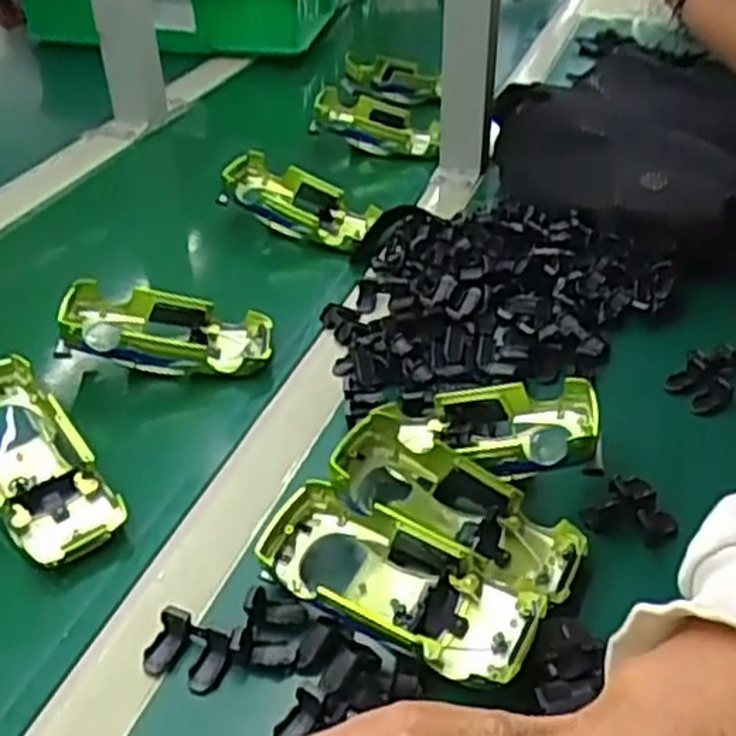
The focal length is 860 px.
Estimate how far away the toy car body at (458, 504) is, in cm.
44.2
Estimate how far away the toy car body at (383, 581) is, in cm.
39.8
